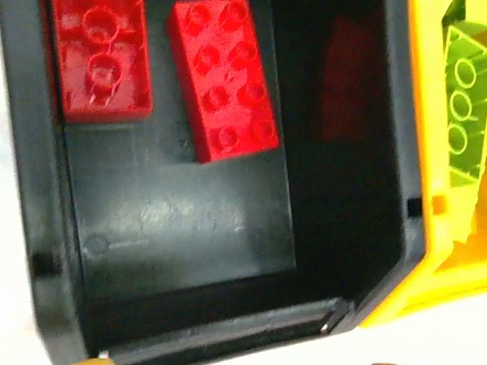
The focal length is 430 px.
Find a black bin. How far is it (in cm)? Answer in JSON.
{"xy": [172, 263], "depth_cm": 19.3}
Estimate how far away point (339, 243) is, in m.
0.181
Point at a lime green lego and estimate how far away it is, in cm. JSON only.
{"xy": [472, 12], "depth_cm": 20.6}
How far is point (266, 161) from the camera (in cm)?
20.7
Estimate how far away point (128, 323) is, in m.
0.166
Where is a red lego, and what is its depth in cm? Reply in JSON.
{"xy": [210, 30], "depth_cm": 17.4}
